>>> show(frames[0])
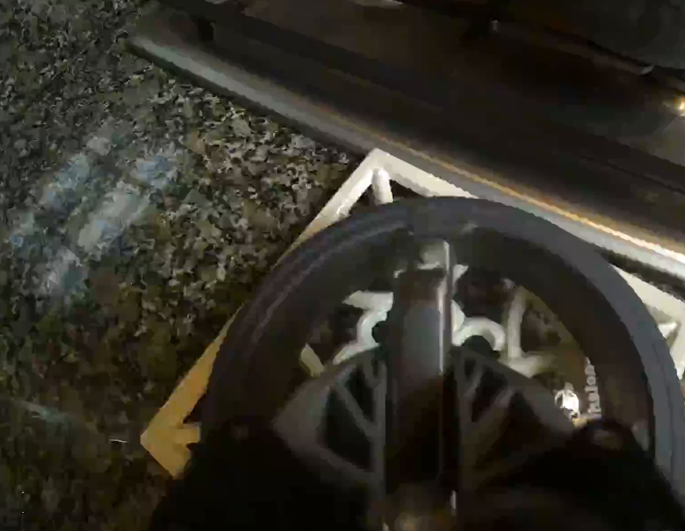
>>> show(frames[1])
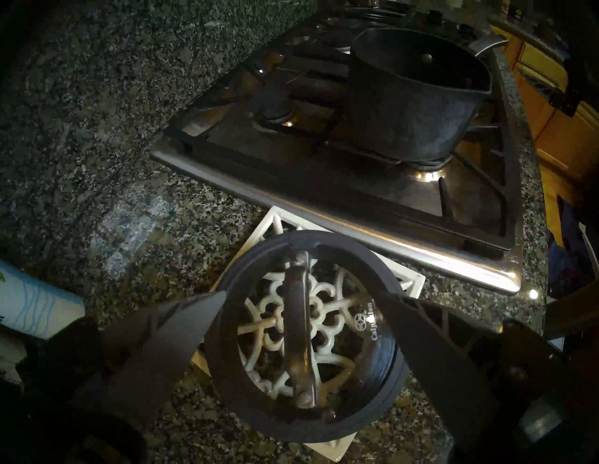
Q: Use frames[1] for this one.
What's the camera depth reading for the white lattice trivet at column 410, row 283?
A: 0.201m
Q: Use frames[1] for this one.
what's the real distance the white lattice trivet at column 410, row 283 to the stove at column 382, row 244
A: 0.051m
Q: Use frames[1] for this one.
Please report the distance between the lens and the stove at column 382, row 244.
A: 0.237m
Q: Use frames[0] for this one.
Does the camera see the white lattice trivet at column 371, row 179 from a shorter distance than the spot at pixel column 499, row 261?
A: no
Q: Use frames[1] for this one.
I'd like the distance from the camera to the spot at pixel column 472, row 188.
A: 0.256m
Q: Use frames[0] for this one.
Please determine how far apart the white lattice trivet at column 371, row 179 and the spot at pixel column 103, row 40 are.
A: 0.291m
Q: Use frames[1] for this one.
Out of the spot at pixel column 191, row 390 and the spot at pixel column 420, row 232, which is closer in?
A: the spot at pixel column 191, row 390
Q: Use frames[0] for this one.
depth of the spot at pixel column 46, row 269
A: 0.262m
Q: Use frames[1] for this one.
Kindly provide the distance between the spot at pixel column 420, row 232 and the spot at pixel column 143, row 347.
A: 0.249m
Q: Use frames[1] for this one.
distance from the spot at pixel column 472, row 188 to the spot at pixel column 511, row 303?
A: 0.141m
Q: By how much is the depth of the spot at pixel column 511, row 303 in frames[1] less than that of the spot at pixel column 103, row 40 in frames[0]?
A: 0.153m
